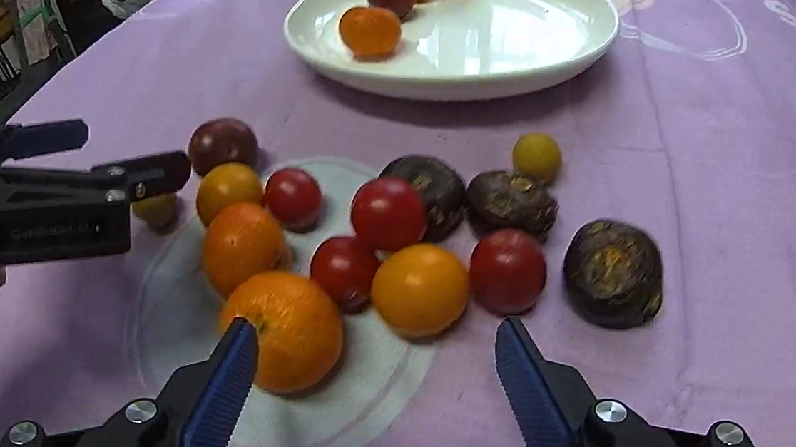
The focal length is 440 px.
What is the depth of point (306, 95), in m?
0.30
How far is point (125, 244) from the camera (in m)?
0.12
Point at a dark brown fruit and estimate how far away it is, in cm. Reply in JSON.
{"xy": [613, 273], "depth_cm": 15.0}
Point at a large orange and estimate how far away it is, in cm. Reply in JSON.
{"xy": [287, 329], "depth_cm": 13.9}
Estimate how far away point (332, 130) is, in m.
0.27
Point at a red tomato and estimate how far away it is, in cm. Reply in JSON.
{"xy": [508, 269], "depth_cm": 15.5}
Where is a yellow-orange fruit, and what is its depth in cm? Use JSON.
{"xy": [420, 289], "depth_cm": 15.3}
